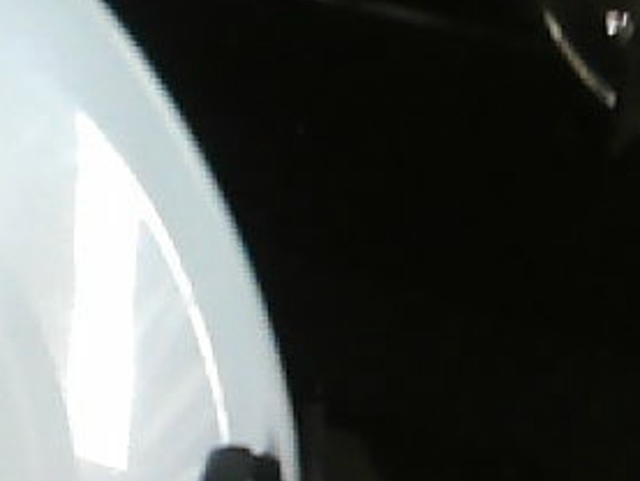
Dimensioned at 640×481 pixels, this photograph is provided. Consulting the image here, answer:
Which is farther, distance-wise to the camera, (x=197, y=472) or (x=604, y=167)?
(x=604, y=167)

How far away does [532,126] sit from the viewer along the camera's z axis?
0.34m

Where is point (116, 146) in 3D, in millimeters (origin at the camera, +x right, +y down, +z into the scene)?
(-24, -11, 134)

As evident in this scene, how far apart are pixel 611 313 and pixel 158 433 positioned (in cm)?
20.5

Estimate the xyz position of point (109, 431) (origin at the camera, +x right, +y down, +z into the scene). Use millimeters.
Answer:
(-25, 23, 135)

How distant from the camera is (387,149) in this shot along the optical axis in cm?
34.0

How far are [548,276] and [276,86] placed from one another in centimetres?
10.1

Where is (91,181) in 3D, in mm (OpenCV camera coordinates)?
(-28, -7, 136)

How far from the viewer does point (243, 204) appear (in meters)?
0.34

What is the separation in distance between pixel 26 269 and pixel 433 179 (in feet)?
0.68

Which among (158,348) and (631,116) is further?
(631,116)

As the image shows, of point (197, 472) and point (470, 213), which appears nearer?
point (197, 472)

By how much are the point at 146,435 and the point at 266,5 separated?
0.819 ft

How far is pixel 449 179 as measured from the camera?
334mm

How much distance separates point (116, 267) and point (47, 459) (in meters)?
0.03

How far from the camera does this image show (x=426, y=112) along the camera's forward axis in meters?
0.34

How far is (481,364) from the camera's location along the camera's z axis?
31.1 centimetres

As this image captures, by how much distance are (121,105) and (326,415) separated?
0.629 ft

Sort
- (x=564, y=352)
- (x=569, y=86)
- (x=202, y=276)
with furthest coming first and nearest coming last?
1. (x=569, y=86)
2. (x=564, y=352)
3. (x=202, y=276)

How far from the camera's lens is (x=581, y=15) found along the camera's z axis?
1.114 feet

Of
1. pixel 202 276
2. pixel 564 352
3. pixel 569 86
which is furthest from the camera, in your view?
pixel 569 86

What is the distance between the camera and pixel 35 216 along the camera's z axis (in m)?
0.14

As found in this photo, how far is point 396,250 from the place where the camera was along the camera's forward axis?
1.074ft
